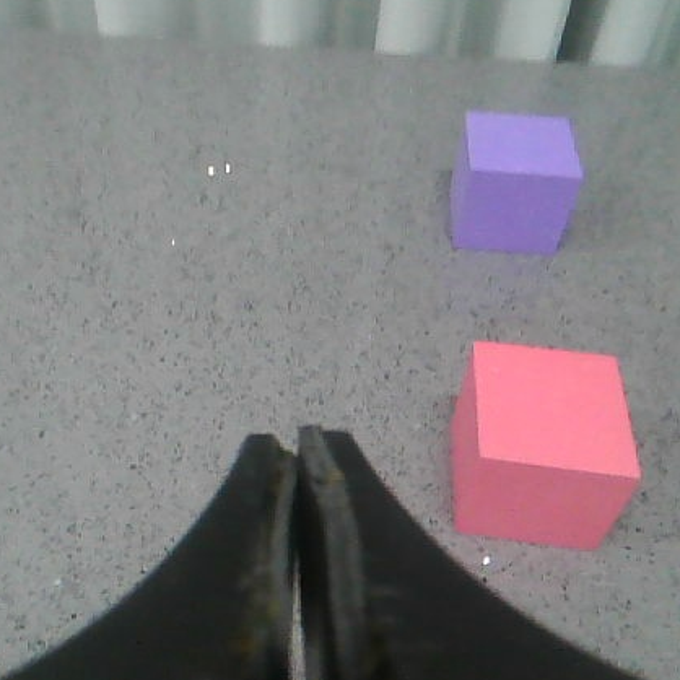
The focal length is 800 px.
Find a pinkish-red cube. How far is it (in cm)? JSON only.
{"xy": [544, 446], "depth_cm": 31.0}
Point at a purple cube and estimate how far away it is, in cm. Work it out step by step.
Location: (518, 170)
Opposite edges: (512, 252), (522, 114)
Size in pixels = √((522 - 512)² + (252 - 114)²) = 138 px
Real size ≈ 8.2 cm
Depth = focal length · real size / size in pixels = 800 · 8.2 / 138 = 47.5 cm
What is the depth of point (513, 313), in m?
0.44
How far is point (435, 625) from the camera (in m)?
0.07
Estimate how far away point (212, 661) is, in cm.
6.2
